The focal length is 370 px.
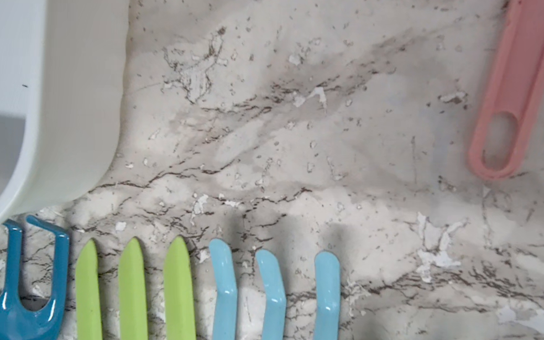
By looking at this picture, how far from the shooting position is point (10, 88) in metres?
0.219

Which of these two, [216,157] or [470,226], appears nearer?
[470,226]

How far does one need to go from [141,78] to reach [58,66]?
0.055 m

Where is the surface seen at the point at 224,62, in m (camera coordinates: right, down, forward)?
(-0.023, -0.050, 0.192)

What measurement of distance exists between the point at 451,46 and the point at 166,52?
13.9 cm

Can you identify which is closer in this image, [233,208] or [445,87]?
[445,87]

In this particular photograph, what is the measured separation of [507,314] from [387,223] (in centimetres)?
6.5

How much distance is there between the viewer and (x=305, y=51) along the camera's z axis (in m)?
0.182

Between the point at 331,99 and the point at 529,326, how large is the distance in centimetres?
13.1

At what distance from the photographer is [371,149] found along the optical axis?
174 millimetres

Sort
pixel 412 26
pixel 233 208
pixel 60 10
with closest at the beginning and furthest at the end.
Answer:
1. pixel 60 10
2. pixel 412 26
3. pixel 233 208

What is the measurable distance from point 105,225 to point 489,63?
0.206 metres

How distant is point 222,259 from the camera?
177mm

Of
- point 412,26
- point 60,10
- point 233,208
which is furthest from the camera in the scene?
point 233,208

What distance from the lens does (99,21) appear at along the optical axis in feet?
0.572

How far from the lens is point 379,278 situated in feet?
0.567

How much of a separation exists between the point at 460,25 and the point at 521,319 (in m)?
0.126

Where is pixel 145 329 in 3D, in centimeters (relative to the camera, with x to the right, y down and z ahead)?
(-6.6, 7.8, 19.5)

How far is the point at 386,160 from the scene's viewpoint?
0.172 m

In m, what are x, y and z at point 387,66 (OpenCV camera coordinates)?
(0.054, -0.044, 0.173)

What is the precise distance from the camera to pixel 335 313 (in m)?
0.173

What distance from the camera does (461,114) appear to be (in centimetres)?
16.5

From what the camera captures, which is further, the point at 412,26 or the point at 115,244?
the point at 115,244
